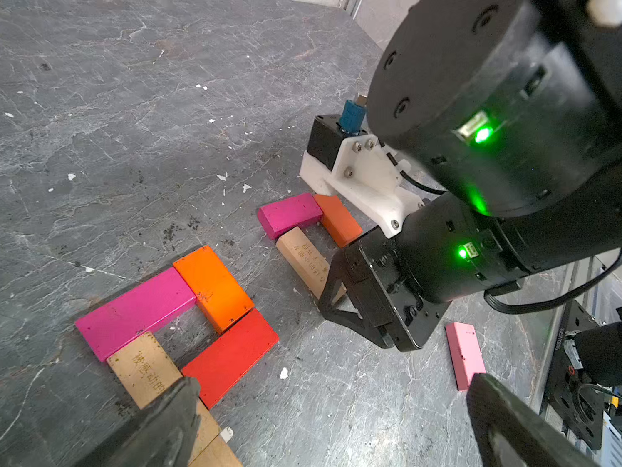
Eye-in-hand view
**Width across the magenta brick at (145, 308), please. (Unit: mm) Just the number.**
27

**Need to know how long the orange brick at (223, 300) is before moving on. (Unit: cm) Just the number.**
5.8

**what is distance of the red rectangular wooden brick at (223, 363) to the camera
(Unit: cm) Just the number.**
18.1

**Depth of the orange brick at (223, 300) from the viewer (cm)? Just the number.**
20.1

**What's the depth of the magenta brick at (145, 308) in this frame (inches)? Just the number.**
7.0

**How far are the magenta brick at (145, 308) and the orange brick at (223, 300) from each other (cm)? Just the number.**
4.7

